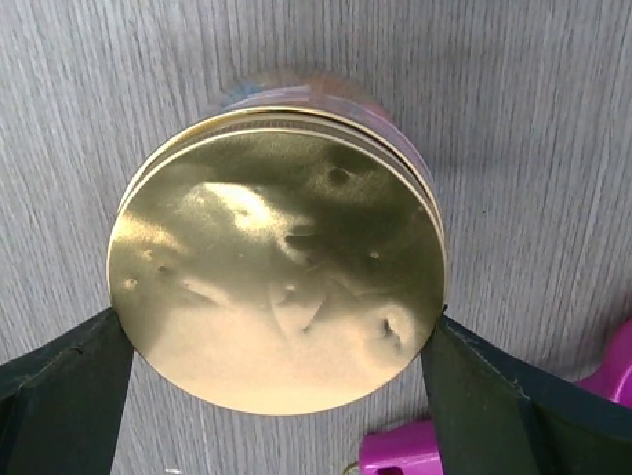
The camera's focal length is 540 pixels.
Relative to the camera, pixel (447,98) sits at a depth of 19.4 cm.
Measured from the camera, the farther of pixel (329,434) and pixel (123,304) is pixel (329,434).
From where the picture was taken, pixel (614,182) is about 21.3 cm away.
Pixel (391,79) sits 18.9 cm from the camera.
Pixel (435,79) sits 19.0 cm from the camera.
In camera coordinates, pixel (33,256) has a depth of 21.1 cm.
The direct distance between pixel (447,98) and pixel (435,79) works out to 0.8 cm.
